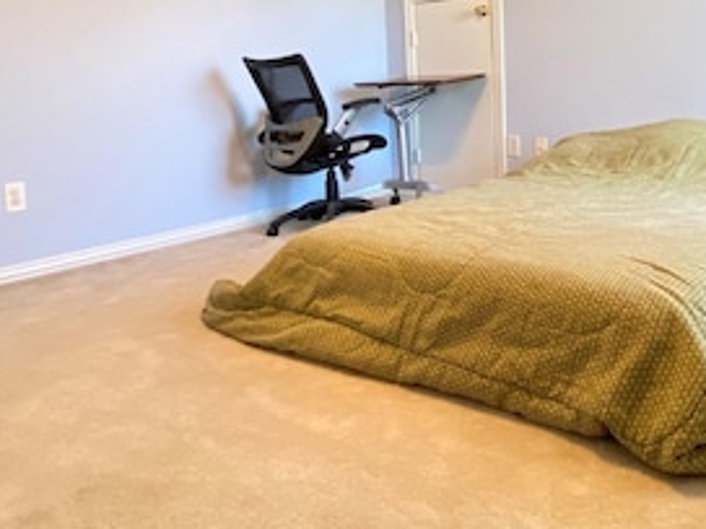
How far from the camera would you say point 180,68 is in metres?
3.75

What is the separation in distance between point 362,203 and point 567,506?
283 cm

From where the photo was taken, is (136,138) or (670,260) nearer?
(670,260)

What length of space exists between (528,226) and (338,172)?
2.58 meters

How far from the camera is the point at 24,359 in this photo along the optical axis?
2.43 meters

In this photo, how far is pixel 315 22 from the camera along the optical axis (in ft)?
14.0

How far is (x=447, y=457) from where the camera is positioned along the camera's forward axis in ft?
5.41

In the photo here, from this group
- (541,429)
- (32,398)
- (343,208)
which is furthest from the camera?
(343,208)

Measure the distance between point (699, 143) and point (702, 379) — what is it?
5.59ft

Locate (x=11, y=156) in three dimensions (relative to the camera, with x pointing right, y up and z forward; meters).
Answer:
(-1.49, 0.52, 3.29)

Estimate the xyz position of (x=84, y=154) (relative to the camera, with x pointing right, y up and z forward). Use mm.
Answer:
(-1268, 565, 3502)

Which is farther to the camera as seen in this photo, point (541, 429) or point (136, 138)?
point (136, 138)

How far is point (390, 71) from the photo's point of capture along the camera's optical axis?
476cm

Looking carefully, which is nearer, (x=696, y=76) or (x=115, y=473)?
(x=115, y=473)

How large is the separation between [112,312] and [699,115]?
2.81 m

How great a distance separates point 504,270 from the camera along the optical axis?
1.81 metres

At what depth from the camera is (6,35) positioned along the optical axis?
10.4 ft

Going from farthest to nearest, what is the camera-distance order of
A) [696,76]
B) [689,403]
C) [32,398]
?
1. [696,76]
2. [32,398]
3. [689,403]

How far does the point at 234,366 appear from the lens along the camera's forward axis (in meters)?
2.22

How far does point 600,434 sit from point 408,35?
3511 millimetres

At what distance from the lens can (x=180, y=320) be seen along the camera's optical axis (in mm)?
2663

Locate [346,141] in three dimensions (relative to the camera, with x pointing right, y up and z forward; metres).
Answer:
(-0.02, 0.73, 4.00)

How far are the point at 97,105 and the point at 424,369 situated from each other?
2359 millimetres
